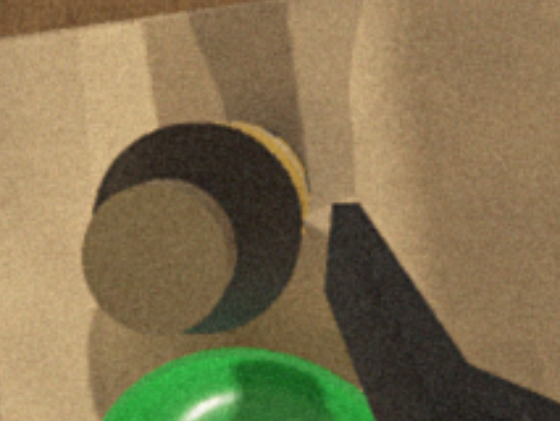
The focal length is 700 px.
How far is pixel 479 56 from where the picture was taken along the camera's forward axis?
265 mm

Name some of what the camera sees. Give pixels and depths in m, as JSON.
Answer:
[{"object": "bottle", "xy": [182, 243], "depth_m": 0.138}]

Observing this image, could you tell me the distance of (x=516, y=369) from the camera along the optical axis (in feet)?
0.912

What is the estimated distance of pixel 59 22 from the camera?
107.0 centimetres

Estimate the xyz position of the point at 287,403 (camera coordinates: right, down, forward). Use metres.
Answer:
(0.001, 0.072, 0.280)

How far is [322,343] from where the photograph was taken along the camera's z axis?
281 millimetres

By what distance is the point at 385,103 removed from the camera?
269 millimetres

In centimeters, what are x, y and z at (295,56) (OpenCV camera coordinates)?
(0.5, -5.9, 26.9)

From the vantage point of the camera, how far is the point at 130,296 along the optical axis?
140 mm

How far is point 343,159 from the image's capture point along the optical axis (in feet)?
0.894

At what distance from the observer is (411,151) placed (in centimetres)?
27.1
